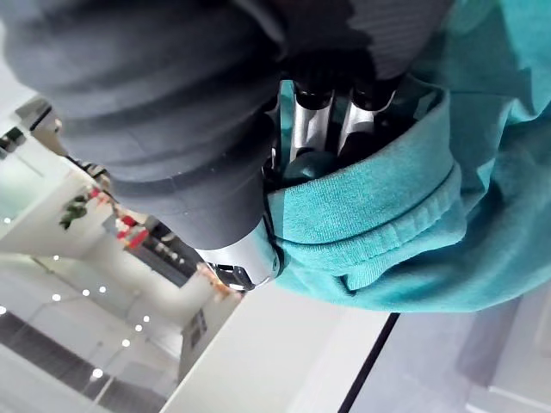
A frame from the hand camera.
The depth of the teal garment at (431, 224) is 80 mm.
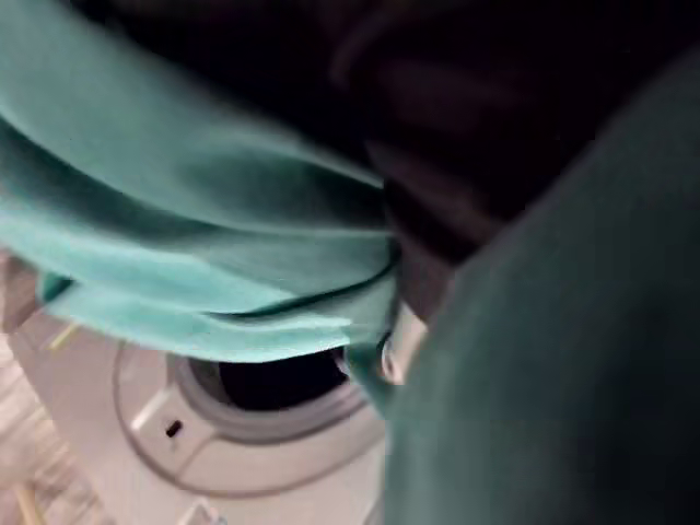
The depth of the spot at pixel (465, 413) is 60 mm.
